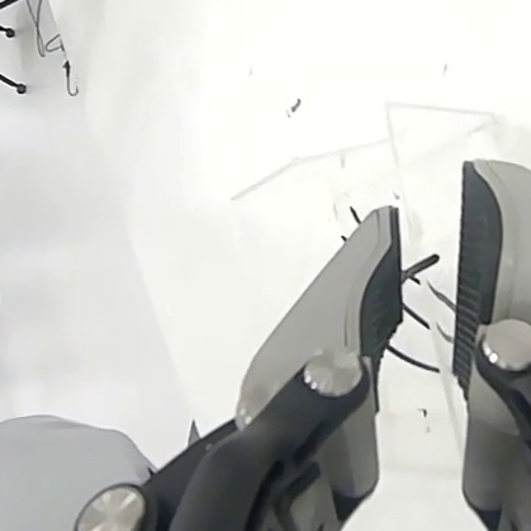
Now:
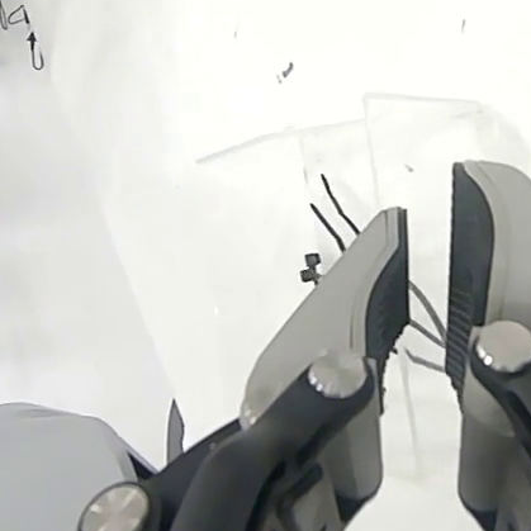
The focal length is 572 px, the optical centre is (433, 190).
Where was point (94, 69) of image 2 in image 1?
[123, 96]
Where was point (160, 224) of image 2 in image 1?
[179, 241]
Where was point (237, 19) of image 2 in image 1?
[253, 51]
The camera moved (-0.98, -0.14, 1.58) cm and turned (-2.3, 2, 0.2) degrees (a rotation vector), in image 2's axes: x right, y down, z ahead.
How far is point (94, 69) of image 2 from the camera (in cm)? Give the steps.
Match in image 1: (123, 96)
Lens distortion: small
With the camera's turn undone = (123, 96) rotated by (2.3, -2, -0.2) degrees = (94, 71)
Parallax in y = 71 − 69 = 2 px, too small to triangulate
Depth by eye ≈ 37.4 cm
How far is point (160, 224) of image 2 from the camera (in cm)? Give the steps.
Match in image 1: (179, 241)
Lens distortion: small
With the camera's turn undone = (179, 241) rotated by (2.3, -2, -0.2) degrees = (156, 219)
Parallax in y = 219 − 224 = -5 px, too small to triangulate
Depth by eye ≈ 31.8 cm
